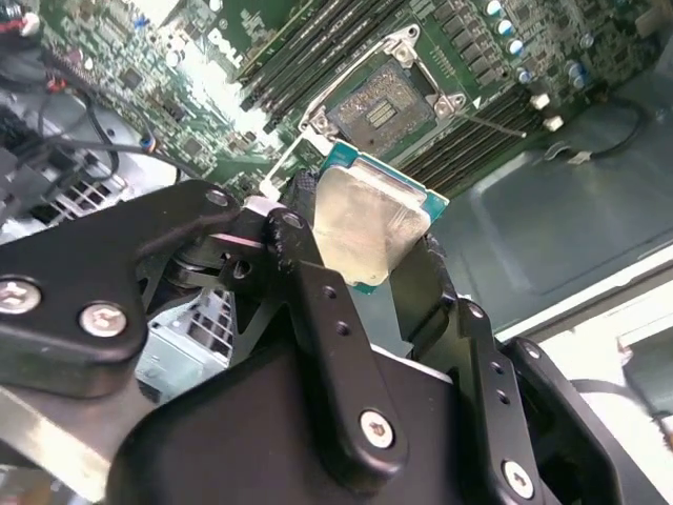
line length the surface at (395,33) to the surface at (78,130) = 23 centimetres
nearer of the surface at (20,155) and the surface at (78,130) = the surface at (20,155)
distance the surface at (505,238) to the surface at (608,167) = 7 centimetres
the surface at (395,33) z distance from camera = 26 centimetres
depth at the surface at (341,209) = 14 centimetres
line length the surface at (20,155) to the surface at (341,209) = 21 centimetres
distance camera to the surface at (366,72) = 28 centimetres
